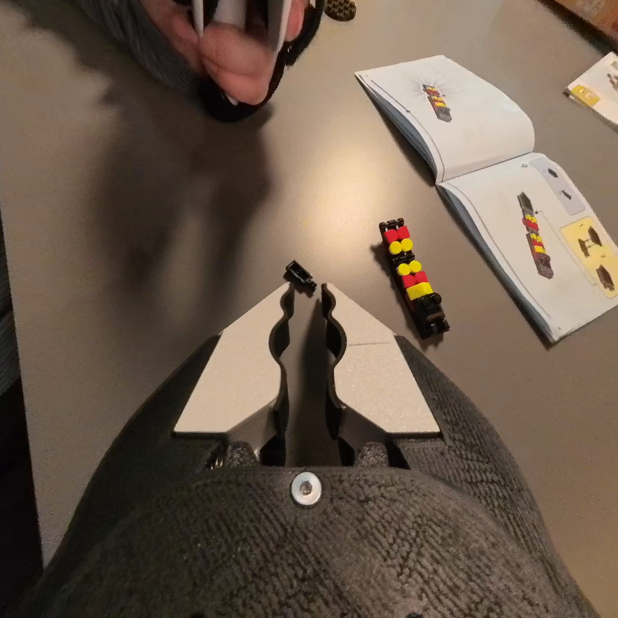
The estimated distance from the smooth grey-brown table near (167, 200) to the surface at (16, 193) is 9 centimeters.
The estimated distance from the open instruction booklet near (485, 140) to the partly built lego strip near (413, 277) is 14 centimeters.
The estimated distance from the surface at (401, 16) to the surface at (267, 601) is 43 centimeters.
The estimated distance from the surface at (400, 114) to the surface at (19, 99) is 28 centimeters.
The estimated distance from the surface at (121, 111) to the surface at (510, 436) is 34 centimeters.
From the lens, the partly built lego strip near (413, 277) is about 16 centimeters away.
The camera is separated from the open instruction booklet near (485, 140) by 21 centimeters.
From the lens, the smooth grey-brown table near (167, 200) is about 17 centimeters away.
